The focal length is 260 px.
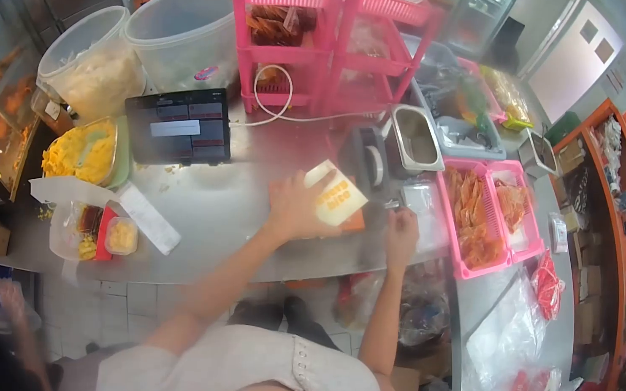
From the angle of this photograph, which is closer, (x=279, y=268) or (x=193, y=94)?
(x=193, y=94)

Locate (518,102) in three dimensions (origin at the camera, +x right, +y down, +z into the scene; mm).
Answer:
(828, -366, 741)

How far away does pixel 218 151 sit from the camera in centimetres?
54.4

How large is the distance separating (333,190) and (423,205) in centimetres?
25.0

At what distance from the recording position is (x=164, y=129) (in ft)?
1.622

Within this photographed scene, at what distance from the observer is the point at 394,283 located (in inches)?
16.48

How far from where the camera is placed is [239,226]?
0.544 m

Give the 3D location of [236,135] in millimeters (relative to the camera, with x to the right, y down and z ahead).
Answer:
(-185, -147, 606)

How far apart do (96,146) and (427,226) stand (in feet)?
2.630

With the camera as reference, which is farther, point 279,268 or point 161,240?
point 279,268

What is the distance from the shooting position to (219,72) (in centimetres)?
55.7

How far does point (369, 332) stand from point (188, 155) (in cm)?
52.1

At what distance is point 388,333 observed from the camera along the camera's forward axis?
0.394 meters

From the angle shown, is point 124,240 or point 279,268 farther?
point 279,268

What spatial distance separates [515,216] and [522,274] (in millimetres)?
172

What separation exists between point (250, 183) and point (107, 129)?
0.427m

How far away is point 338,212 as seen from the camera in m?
0.440

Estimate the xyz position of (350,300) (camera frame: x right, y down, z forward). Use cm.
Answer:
(12.2, 32.6, 75.9)

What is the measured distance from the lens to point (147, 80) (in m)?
0.608

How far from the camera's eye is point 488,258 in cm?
50.9

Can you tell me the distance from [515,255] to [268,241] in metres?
0.626
